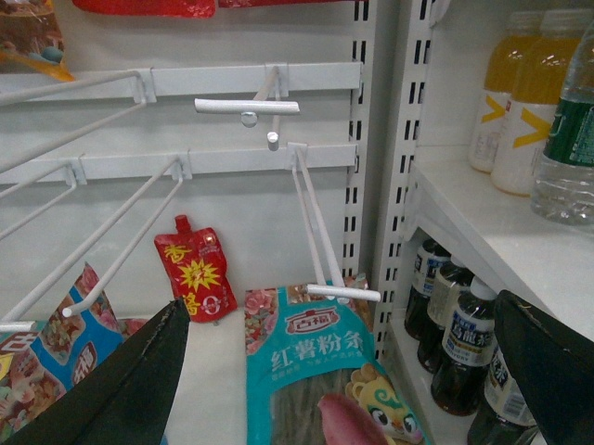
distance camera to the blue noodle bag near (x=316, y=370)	45.6 centimeters
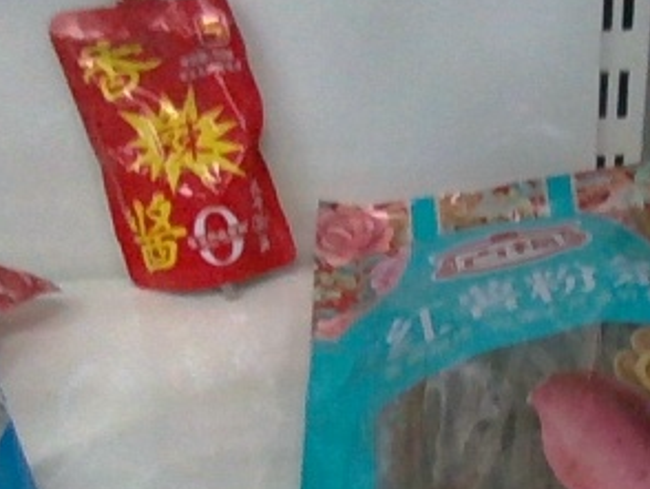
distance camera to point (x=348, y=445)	33.9 centimeters
